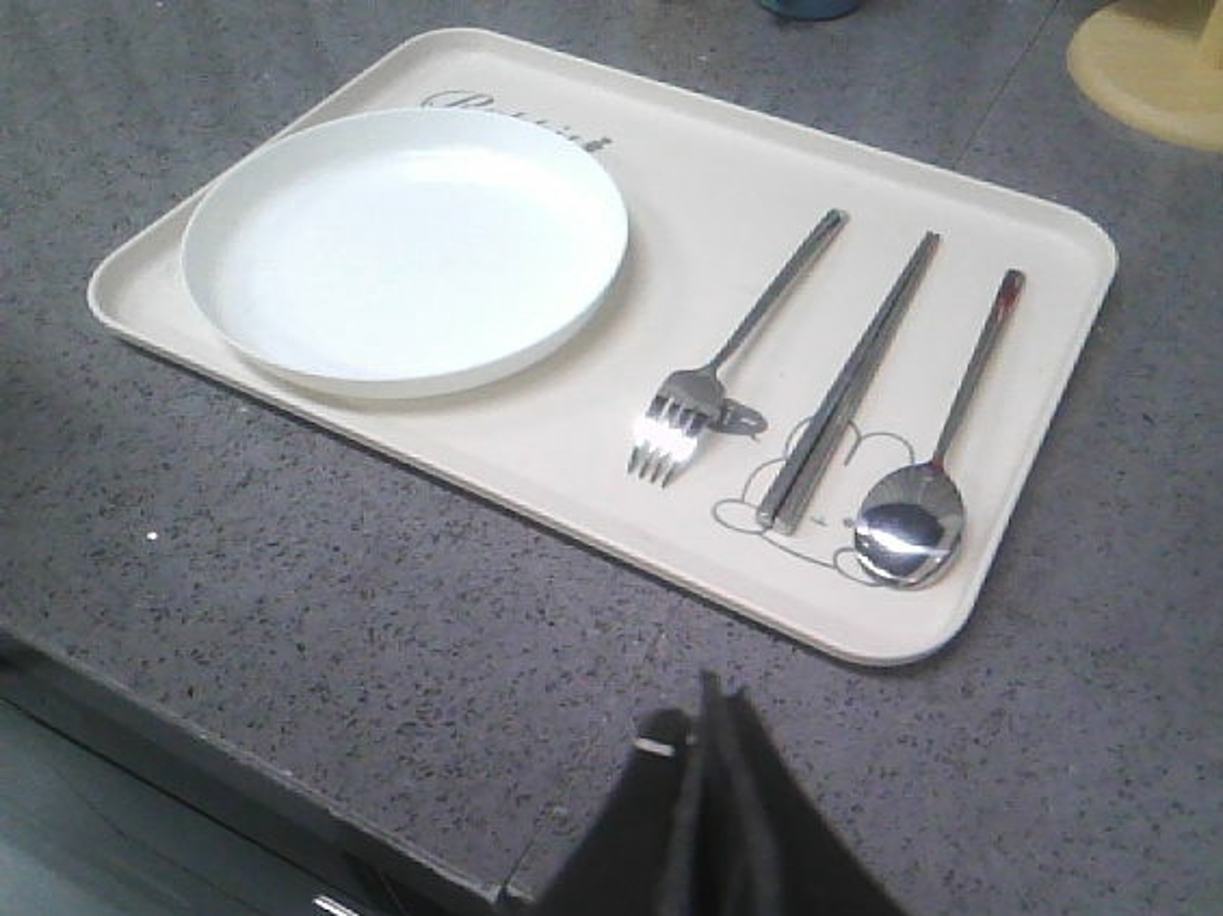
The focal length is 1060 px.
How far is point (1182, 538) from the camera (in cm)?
38.7
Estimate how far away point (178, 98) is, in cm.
55.5
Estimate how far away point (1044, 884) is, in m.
0.307
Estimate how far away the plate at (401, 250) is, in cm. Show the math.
Actual size ~ 18.4 cm
Edge pixels: (182, 253), (624, 253)
Size in pixels = 624 - 182 = 442 px
Depth = focal length * actual size / size in pixels = 1060 * 18.4 / 442 = 44.1 cm
